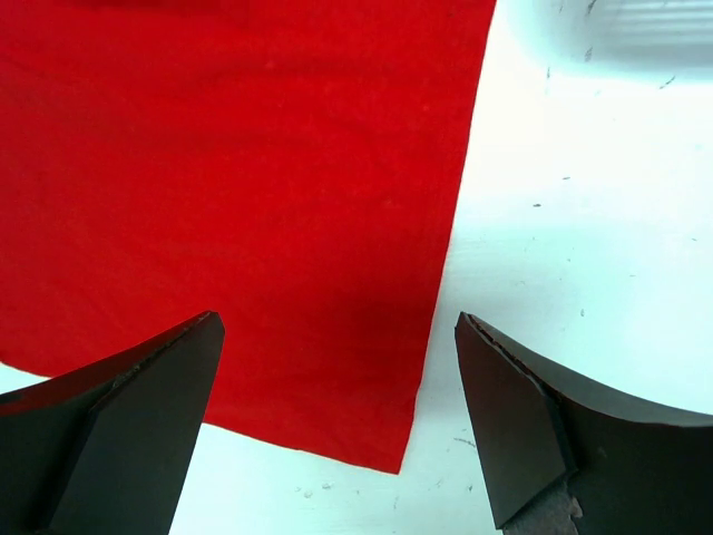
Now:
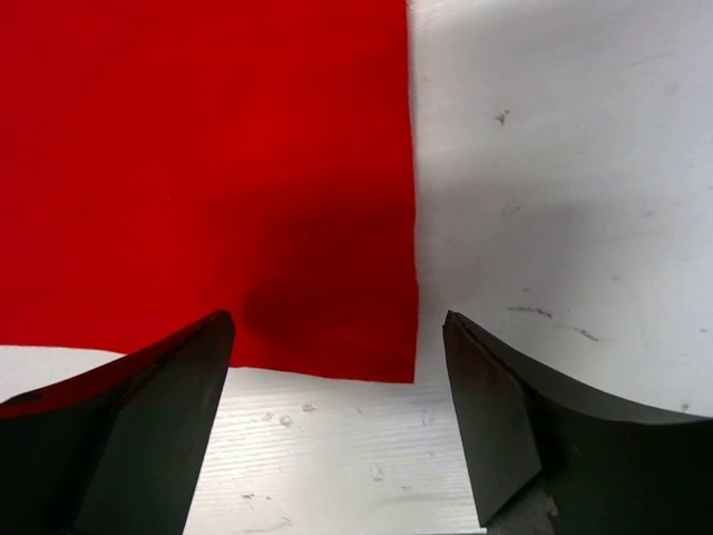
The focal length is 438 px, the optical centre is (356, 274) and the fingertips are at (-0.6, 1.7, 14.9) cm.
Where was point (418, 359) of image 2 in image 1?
[407, 448]
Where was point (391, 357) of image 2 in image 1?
[387, 443]
